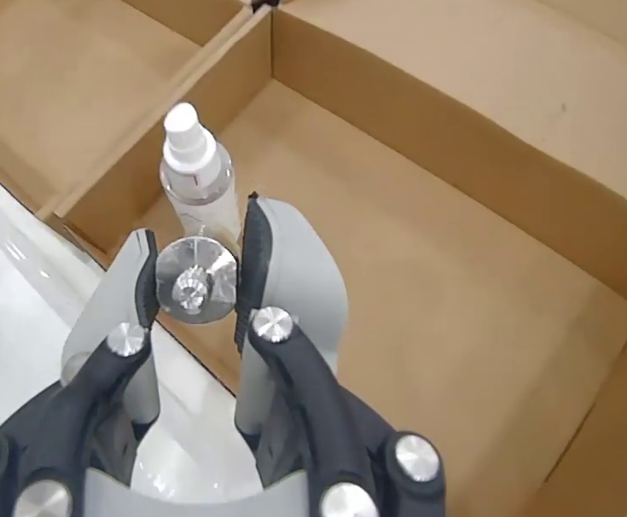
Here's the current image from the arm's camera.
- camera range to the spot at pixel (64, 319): 0.26 meters
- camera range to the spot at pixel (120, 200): 0.26 meters
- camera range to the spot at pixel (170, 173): 0.19 meters
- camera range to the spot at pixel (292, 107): 0.32 meters
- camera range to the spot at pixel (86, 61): 0.32 meters
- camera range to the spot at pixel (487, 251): 0.31 meters
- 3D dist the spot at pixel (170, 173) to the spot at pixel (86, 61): 0.24 meters
